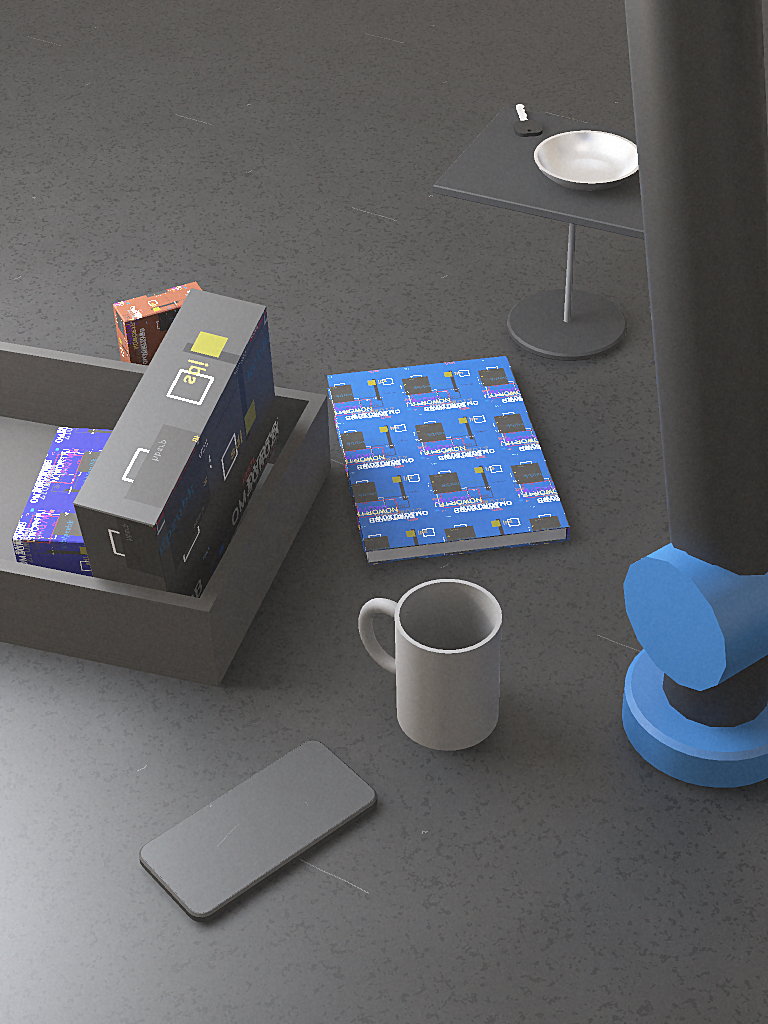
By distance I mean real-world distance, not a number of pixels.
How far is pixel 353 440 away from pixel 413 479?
7.2cm

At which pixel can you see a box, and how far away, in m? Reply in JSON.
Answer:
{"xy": [184, 451], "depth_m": 1.139}

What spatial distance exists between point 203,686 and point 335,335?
450 millimetres

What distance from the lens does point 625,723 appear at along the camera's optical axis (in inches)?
45.27

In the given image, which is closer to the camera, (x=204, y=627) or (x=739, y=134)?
(x=739, y=134)

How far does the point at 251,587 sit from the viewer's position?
4.049 ft

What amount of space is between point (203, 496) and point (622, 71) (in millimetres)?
983

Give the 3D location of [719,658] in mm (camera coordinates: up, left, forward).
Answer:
(-90, -207, 1032)

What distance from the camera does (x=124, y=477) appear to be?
1126 mm

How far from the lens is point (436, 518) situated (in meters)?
1.313

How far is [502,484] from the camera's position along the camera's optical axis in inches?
52.88

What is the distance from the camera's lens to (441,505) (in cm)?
132.5

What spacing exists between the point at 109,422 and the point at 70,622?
0.862 feet

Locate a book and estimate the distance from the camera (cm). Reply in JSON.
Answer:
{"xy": [443, 461], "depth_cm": 136.7}

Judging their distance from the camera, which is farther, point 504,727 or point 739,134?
point 504,727

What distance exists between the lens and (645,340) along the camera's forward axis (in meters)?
1.519

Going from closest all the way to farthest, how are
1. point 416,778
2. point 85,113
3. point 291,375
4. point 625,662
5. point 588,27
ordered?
point 416,778 < point 625,662 < point 291,375 < point 85,113 < point 588,27

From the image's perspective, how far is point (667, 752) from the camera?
111.1 cm

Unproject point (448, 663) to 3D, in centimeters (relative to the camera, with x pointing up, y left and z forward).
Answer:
(-9.9, -4.2, 109.3)
